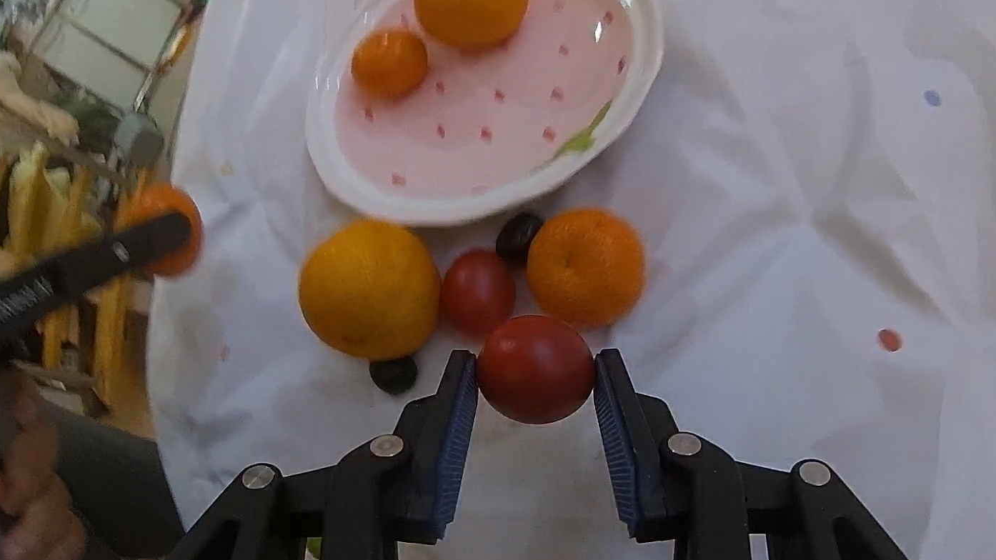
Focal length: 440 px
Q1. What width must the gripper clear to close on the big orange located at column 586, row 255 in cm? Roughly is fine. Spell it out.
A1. four centimetres

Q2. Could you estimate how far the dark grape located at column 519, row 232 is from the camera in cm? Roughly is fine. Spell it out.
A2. eighteen centimetres

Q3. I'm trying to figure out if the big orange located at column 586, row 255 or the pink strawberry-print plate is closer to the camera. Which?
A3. the big orange

